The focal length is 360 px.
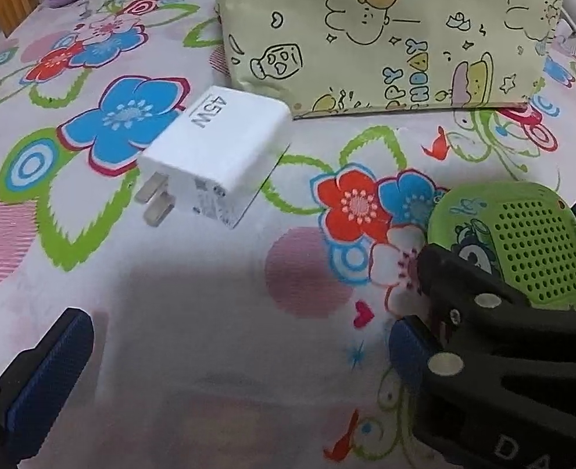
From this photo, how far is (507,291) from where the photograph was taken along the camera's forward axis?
3.34 inches

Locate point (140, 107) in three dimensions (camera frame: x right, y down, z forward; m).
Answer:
(-0.088, -0.077, 0.195)

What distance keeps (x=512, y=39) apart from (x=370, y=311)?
169mm

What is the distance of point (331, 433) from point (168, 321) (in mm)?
69

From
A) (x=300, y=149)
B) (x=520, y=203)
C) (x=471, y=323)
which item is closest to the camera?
(x=471, y=323)

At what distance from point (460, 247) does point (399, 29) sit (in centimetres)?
10.0

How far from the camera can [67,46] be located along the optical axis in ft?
0.857

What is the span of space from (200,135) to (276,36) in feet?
0.181

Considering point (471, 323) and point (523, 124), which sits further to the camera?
point (523, 124)

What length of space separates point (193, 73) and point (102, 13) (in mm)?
223

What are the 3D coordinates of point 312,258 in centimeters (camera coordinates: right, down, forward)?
(1.0, 0.9, 13.9)

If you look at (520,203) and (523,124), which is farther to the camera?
(523,124)

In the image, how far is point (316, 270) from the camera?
13.6 cm

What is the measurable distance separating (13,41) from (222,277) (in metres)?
0.433

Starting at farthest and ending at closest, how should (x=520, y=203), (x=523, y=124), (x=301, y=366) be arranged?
(x=523, y=124) → (x=520, y=203) → (x=301, y=366)

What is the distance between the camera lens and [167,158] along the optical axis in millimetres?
131

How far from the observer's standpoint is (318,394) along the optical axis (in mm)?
110

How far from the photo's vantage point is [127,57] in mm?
235

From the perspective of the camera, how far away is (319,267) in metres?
0.137

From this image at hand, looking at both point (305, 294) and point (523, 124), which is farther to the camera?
point (523, 124)

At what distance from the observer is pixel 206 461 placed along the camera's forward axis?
0.313 ft

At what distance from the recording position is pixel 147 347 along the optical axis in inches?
4.58

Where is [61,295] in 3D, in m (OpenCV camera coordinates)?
(-0.092, 0.027, 0.124)
